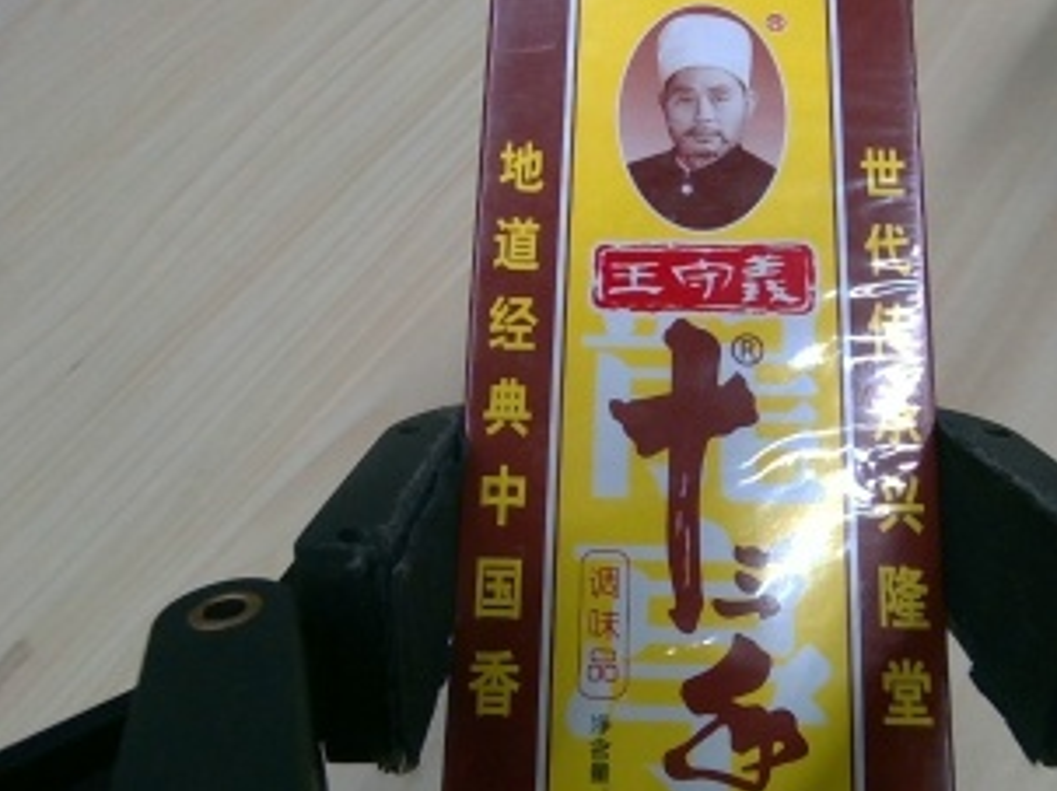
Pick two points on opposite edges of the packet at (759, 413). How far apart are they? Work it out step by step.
True size: about 5.1 cm
Opposite edges: (467, 413), (932, 413)
Size in pixels = 932 - 467 = 465 px
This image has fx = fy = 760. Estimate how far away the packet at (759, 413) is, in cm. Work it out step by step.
Depth = focal length * true size / size in pixels = 760 * 5.1 / 465 = 8.3 cm
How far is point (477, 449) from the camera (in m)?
0.083
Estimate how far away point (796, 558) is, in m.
0.080
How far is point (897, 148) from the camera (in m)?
0.089
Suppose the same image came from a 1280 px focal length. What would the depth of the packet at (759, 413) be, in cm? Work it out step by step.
Depth = focal length * true size / size in pixels = 1280 * 5.1 / 465 = 14.0 cm
